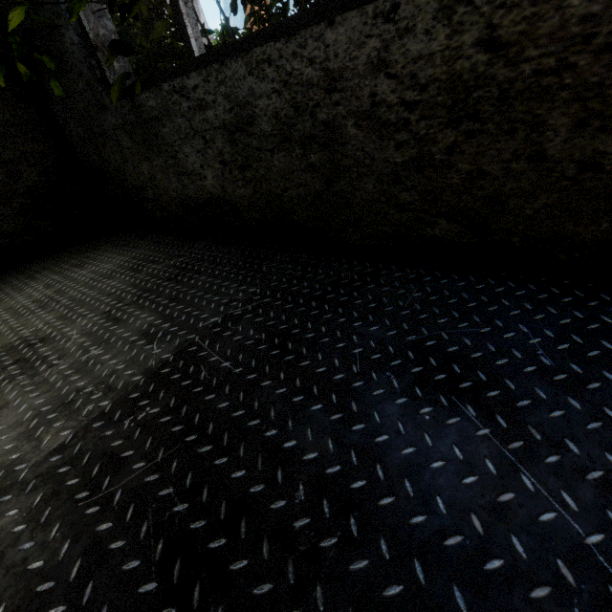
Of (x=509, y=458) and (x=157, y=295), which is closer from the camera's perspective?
(x=509, y=458)

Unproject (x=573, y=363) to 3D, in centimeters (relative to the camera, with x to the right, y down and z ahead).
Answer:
(72, 15, 82)

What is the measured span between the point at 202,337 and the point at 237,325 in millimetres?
148

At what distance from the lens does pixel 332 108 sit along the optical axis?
1233mm

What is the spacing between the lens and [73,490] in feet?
2.61

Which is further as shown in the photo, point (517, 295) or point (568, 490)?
point (517, 295)

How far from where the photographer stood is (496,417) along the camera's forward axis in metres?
0.74

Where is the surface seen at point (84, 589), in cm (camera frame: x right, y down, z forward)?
(-44, 57, 61)

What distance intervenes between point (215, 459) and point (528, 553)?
26.4 inches

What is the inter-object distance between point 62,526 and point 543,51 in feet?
5.65

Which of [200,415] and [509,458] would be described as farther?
[200,415]

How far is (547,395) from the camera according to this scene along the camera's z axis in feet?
2.49

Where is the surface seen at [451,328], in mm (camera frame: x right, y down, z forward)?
(483, 74, 1014)

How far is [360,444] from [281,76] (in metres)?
1.42

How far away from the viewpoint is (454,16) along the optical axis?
89cm

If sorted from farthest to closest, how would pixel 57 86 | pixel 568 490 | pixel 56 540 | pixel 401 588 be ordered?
pixel 57 86 → pixel 56 540 → pixel 568 490 → pixel 401 588

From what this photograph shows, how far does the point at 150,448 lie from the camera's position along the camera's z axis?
86cm

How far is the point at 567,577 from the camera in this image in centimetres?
50

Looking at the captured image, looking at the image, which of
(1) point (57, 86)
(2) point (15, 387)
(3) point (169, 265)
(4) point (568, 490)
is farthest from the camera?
(1) point (57, 86)

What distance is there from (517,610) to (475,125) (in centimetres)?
121

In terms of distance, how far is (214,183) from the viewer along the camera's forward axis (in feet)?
6.20

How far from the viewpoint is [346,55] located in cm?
110

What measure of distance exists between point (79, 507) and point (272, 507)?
493 mm
